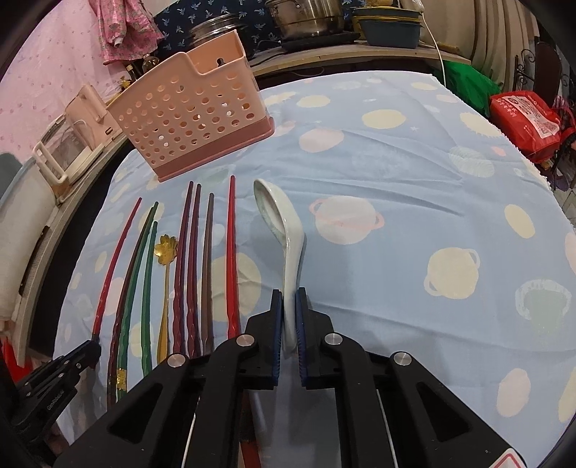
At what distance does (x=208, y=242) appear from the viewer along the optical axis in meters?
0.174

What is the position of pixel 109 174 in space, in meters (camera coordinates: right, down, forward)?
(-0.513, -0.194, 0.458)

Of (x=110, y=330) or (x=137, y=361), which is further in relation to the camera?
(x=110, y=330)

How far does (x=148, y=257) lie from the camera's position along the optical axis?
0.189 m

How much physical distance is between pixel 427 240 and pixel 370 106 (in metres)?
0.206

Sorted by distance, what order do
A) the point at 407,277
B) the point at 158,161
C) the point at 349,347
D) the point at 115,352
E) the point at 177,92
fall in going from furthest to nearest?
1. the point at 158,161
2. the point at 177,92
3. the point at 115,352
4. the point at 407,277
5. the point at 349,347

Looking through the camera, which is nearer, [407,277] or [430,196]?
[407,277]

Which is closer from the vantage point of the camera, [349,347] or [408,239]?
[349,347]

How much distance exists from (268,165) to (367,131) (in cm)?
10.9

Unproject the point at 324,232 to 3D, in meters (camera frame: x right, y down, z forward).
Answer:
(0.023, -0.006, 0.147)

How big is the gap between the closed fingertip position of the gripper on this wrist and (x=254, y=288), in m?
0.026

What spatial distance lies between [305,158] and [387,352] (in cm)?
17.4

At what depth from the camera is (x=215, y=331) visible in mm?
129

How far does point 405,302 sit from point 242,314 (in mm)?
96

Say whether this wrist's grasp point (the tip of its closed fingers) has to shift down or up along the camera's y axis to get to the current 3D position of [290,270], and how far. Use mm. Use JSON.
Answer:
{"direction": "up", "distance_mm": 21}

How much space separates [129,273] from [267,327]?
19.0 centimetres

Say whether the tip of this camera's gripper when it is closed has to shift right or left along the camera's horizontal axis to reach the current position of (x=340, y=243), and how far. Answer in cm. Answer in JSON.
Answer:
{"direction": "right", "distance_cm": 3.1}

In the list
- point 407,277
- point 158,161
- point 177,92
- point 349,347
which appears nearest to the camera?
point 349,347

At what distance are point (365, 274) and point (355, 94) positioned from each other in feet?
0.931

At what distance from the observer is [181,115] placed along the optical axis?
0.680ft

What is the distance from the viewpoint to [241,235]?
0.168 meters

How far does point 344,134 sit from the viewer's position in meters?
0.208

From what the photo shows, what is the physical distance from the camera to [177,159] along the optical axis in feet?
0.841

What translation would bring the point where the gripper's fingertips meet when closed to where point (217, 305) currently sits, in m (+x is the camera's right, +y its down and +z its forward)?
(-0.049, 0.005, 0.010)

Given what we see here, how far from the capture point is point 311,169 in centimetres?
18.8

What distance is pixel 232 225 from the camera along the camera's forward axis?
0.177 metres

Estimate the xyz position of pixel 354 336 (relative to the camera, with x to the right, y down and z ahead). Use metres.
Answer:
(0.033, 0.049, 0.106)
